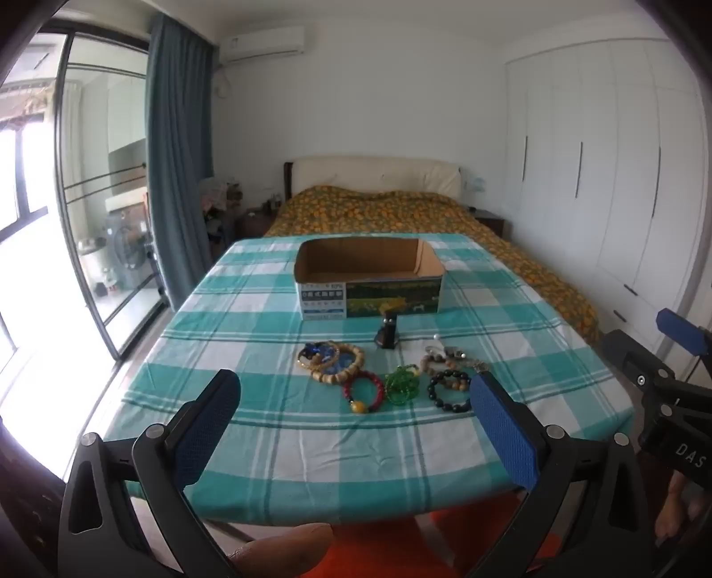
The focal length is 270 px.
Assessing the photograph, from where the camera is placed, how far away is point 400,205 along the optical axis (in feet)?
7.612

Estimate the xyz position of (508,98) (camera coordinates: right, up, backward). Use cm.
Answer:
(174.4, 220.5, -212.8)

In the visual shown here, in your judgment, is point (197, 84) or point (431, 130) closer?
point (197, 84)

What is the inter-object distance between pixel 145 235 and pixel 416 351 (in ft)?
7.542

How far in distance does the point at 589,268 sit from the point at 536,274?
0.820m

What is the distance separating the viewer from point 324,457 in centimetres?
28.0

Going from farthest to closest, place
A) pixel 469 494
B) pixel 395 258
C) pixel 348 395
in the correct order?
1. pixel 395 258
2. pixel 348 395
3. pixel 469 494

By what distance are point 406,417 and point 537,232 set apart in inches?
104.29

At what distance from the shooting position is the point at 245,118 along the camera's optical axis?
2177mm

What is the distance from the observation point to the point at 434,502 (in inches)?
8.87

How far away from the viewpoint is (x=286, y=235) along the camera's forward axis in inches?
74.31

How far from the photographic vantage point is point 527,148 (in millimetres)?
2086

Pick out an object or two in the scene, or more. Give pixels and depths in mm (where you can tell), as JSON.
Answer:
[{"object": "open cardboard box", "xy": [370, 285], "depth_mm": 492}, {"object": "orange-patterned cover", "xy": [401, 214], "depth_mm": 2252}, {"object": "red bead bracelet", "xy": [364, 391]}, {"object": "green glass bracelet", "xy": [403, 385]}, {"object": "teal-and-white checked tablecloth", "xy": [275, 436], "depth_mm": 302}]

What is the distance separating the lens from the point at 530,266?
1.409 m

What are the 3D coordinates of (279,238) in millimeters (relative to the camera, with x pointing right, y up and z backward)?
(-268, 201, -954)

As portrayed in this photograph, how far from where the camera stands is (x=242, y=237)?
255.4cm

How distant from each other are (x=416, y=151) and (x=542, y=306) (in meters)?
2.422

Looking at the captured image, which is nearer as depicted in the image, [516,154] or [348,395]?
[348,395]
